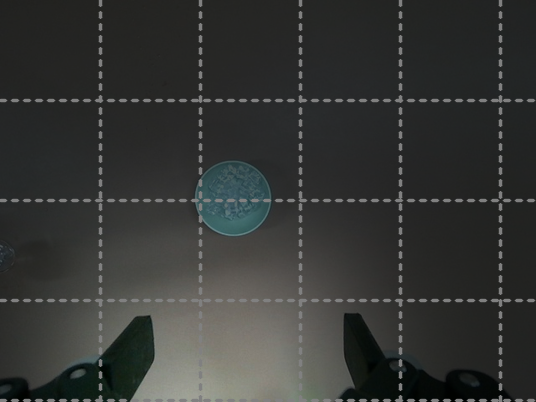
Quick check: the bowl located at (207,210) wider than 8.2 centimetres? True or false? true
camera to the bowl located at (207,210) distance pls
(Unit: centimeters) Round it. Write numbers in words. fifty-nine centimetres
